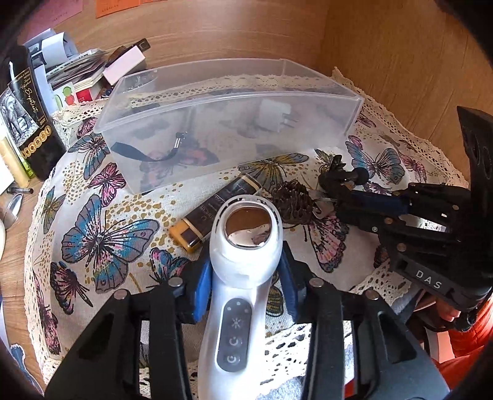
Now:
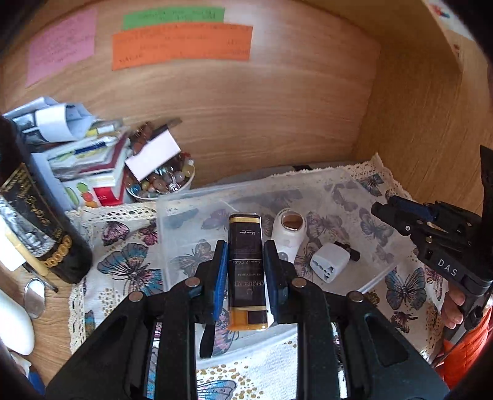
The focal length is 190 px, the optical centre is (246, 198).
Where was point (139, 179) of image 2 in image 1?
[112, 84]
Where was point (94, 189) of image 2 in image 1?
[76, 93]
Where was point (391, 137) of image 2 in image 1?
[349, 53]
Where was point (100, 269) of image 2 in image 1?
[70, 151]
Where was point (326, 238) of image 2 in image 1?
hidden
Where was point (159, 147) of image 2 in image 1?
[129, 57]
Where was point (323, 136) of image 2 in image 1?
[282, 56]
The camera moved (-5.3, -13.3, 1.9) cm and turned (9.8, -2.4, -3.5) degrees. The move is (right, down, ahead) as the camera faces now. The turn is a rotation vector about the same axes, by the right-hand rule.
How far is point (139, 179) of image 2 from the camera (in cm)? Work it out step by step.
In image 1: (112, 84)
Lens distortion: too large to triangulate
Estimated depth ≈ 22.2 cm
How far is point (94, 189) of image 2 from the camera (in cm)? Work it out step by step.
In image 1: (76, 93)
Lens distortion: too large to triangulate
Estimated depth ≈ 17.3 cm
